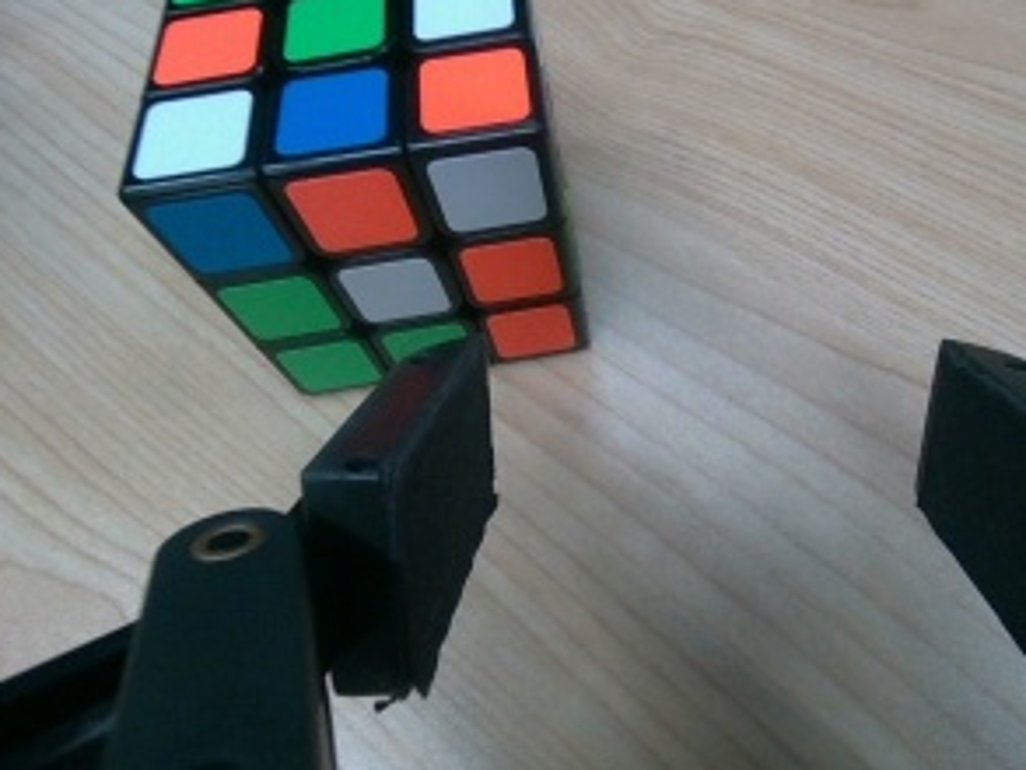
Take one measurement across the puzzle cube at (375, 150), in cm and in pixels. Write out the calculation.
Physical size ≈ 5.5 cm
Edge pixels: (120, 193), (548, 122)
Apparent size = √((548 − 120)² + (193 − 122)²) = 434 px
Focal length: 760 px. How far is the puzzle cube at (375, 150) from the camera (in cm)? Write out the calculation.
Distance from the camera = focal length × physical size / apparent size = 760 × 5.5 / 434 = 9.6 cm
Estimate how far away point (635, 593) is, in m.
0.12
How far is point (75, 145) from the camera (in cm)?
18.3
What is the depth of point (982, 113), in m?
0.17
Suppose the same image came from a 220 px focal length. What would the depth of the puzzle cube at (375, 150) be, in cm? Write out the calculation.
Distance from the camera = focal length × physical size / apparent size = 220 × 5.5 / 434 = 2.8 cm
